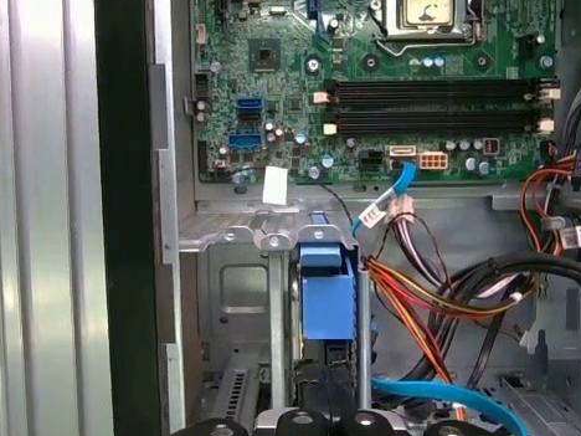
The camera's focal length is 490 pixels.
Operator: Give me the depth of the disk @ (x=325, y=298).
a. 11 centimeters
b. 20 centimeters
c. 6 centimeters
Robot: b
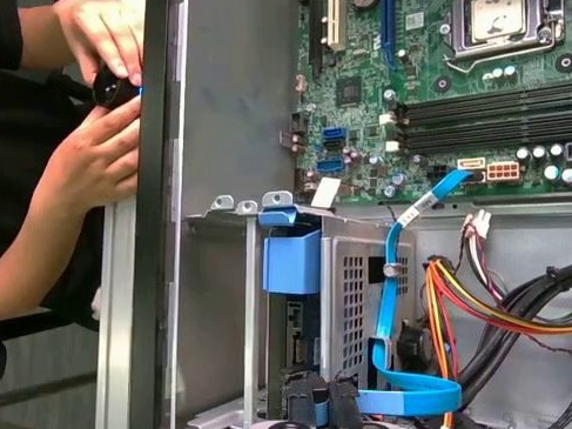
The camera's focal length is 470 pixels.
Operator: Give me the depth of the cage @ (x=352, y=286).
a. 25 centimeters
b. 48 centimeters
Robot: a
